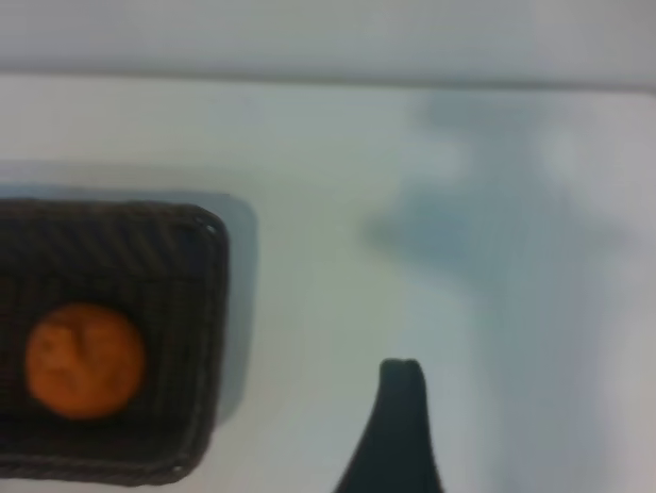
1. How much greater is the camera distance to the point at (89, 147) than to the point at (578, 367) in millimetres?
103 mm
2. hey which is further back, the point at (229, 452) or the point at (179, 470)
The point at (229, 452)
3. How far is the point at (335, 108) from where the picture was taken in millimetres?
564 mm
4. how far is it the point at (559, 449) to the point at (179, 470)
(in millimetres)
289 mm
5. Checking: how far is the point at (559, 449) from my camera right now in millimetres?
434 mm
